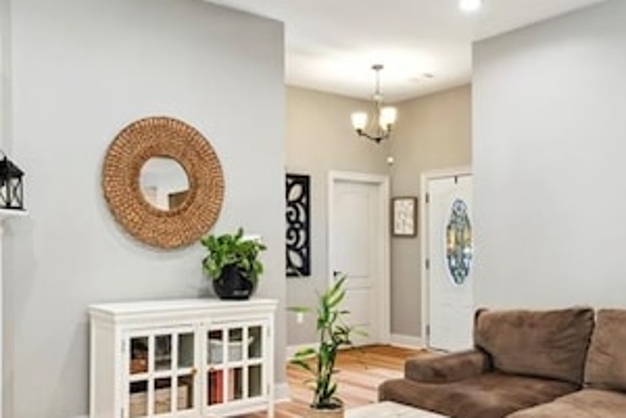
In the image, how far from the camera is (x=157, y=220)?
4.07 m

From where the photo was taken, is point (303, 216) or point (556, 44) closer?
point (556, 44)

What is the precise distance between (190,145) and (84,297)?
1.21 m

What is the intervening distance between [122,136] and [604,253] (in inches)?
128

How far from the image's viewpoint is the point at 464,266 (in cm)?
659

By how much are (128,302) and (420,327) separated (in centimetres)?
396

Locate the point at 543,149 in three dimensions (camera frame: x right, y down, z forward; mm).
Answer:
(1681, -420, 4505)

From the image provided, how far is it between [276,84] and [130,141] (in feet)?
4.14

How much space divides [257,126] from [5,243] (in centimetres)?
190

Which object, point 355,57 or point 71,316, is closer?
point 71,316

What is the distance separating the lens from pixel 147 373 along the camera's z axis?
3.51 metres

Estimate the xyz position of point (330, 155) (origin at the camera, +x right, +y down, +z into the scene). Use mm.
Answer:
(202, -562, 6877)

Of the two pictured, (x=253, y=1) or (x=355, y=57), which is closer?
(x=253, y=1)

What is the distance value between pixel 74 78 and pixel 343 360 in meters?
3.85

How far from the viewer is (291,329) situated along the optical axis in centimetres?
623

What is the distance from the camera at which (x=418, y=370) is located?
11.2ft

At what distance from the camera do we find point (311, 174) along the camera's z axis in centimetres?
670

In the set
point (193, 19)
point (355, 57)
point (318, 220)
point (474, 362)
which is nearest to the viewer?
point (474, 362)

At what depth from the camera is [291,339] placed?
20.6 ft

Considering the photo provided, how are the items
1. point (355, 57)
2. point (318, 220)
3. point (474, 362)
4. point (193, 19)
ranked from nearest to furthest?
point (474, 362) < point (193, 19) < point (355, 57) < point (318, 220)

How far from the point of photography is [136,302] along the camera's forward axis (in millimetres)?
3921

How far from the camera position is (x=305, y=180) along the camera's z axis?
6.63 m

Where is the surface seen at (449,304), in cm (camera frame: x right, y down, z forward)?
(150, 106, 668)
